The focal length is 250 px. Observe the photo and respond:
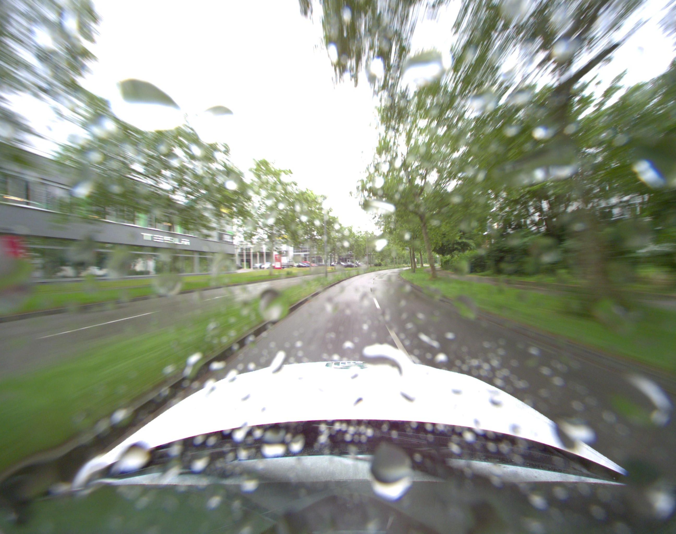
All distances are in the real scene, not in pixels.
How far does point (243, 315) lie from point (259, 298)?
2.91 metres

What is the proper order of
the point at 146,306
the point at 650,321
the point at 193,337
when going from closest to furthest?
the point at 193,337 → the point at 650,321 → the point at 146,306

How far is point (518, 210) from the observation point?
1024 inches

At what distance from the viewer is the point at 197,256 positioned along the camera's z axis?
107 ft

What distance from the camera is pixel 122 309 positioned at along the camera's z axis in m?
9.52

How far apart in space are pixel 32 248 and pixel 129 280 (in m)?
5.79

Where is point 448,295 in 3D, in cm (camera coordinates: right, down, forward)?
(465, 130, 1112)

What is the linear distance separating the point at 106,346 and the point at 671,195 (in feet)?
96.3

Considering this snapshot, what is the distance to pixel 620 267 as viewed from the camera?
11942mm

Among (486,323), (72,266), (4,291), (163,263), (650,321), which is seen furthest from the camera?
(72,266)

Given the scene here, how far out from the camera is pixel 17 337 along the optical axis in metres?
5.81

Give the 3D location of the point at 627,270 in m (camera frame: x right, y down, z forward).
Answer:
(13.29, 0.24, 11.78)

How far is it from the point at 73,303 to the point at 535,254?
2720 cm

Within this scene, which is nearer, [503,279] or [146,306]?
[146,306]

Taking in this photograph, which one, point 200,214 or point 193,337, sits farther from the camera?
point 200,214

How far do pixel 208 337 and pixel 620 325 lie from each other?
801 centimetres

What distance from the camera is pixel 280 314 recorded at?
7.47m

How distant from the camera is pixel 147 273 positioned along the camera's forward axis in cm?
2485

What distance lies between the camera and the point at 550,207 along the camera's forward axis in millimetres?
24731

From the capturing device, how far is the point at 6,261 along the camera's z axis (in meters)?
15.1

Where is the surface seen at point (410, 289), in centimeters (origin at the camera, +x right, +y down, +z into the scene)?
(452, 158, 1697)

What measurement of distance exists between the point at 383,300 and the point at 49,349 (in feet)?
32.0

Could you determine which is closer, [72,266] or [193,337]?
[193,337]
